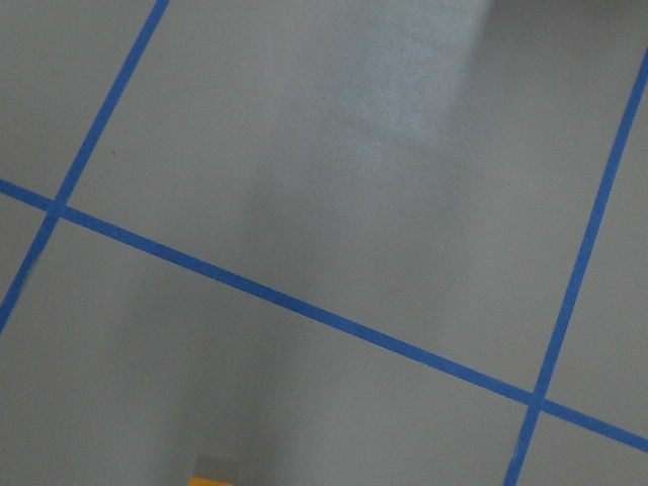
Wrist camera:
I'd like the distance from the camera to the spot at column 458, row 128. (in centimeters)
38.9 cm

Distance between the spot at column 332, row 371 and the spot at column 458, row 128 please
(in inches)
8.7 in

